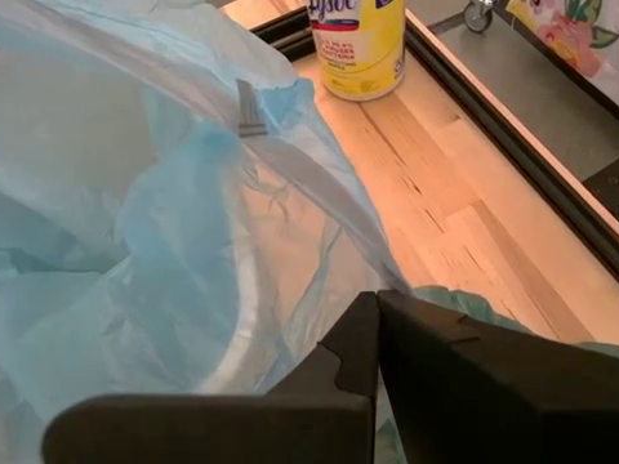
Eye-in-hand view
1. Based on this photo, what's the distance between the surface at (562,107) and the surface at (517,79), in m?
0.200 metres
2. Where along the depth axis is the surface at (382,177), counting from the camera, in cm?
45.9 centimetres
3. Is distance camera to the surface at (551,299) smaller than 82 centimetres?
yep
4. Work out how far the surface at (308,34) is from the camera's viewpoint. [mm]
575 millimetres
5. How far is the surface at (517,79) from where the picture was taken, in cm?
147.5 centimetres
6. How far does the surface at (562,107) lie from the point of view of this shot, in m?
1.367 metres
